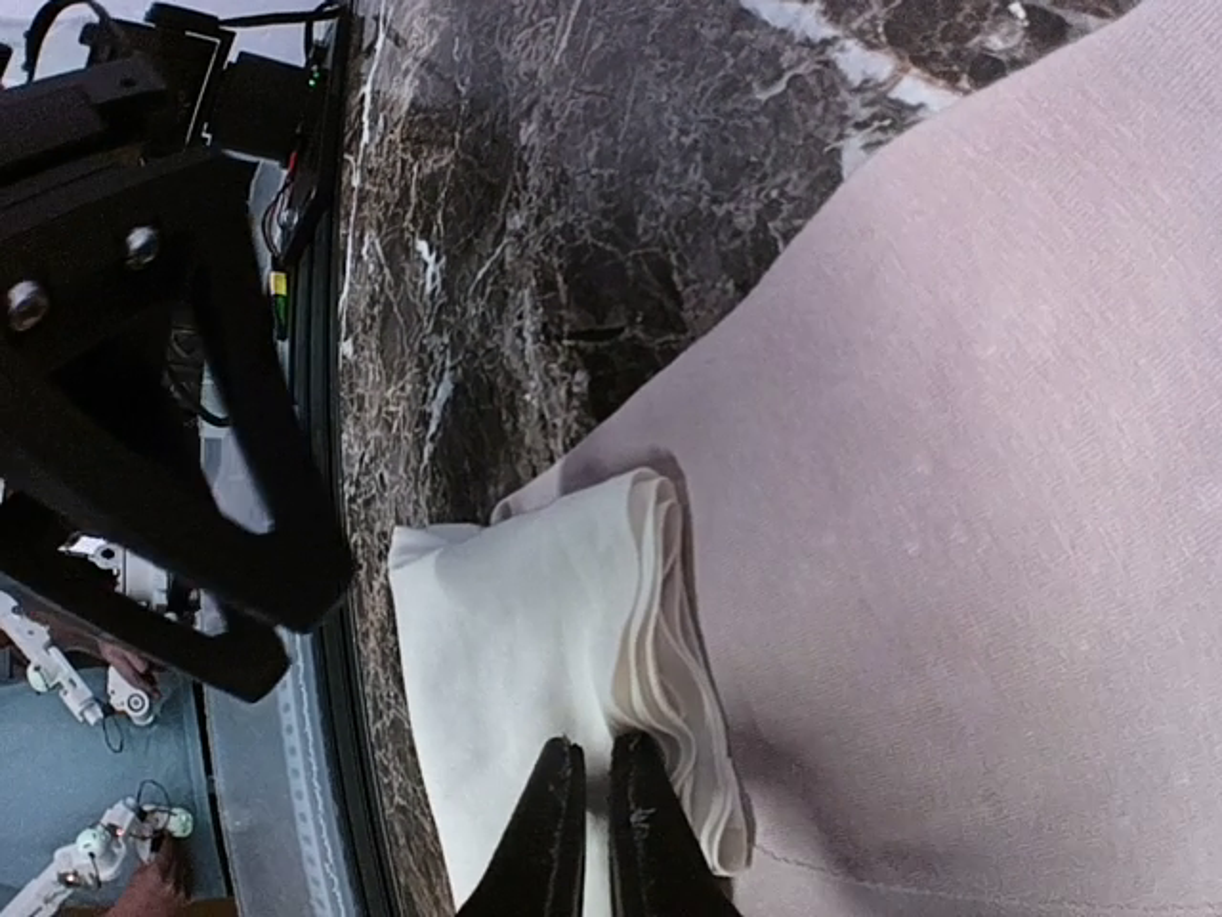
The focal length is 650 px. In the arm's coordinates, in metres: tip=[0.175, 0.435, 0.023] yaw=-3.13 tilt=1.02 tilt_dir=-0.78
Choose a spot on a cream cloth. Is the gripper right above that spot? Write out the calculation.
Cream cloth: at (548, 621)
Spot straight below the gripper: (595, 791)
Offset right in the picture ≈ -0.006 m
Offset up in the picture ≈ 0.027 m
Picture right, in the arm's axes = (cos(yaw), sin(yaw)) = (cos(-3.13), sin(-3.13)) = (-1.000, -0.012)
Picture up, in the arm's axes = (-sin(yaw), cos(yaw)) = (0.012, -1.000)
Move = offset right × picture right + offset up × picture up = -0.006 × (-1.000, -0.012) + 0.027 × (0.012, -1.000) = (0.006, -0.027) m
New position = tip + move = (0.175, 0.435) + (0.006, -0.027) = (0.181, 0.408) m
Distance to move = √(0.006² + (-0.027)²) = 0.028 m
Lined up (within 0.02 m)? 0.028 ≥ 0.02, so no
